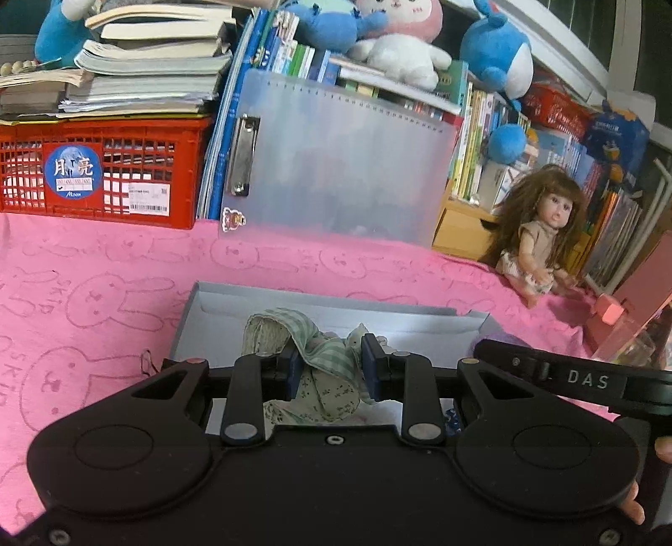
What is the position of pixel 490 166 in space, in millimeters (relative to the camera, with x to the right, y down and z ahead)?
(297, -188, 525)

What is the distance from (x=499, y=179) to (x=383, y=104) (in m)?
0.27

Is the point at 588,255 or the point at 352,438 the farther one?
the point at 588,255

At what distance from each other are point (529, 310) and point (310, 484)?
492 mm

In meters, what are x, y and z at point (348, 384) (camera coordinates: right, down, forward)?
(0.006, 0.053, 0.131)

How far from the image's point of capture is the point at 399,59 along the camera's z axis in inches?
16.06

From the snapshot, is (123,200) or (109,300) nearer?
(109,300)

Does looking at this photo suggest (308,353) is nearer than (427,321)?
Yes

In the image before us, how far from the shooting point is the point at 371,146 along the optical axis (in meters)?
0.41

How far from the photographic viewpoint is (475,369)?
8.6 cm

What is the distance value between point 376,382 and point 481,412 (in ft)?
0.14

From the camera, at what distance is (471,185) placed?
557mm

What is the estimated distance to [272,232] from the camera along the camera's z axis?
1.324 feet

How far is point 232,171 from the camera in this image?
350mm

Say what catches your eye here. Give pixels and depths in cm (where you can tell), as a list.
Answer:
- grey box (318, 313)
- pink cloth (104, 273): 25.4 cm

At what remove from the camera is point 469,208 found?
1.691ft

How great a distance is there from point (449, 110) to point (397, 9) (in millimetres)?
206

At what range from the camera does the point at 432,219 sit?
47.5 cm
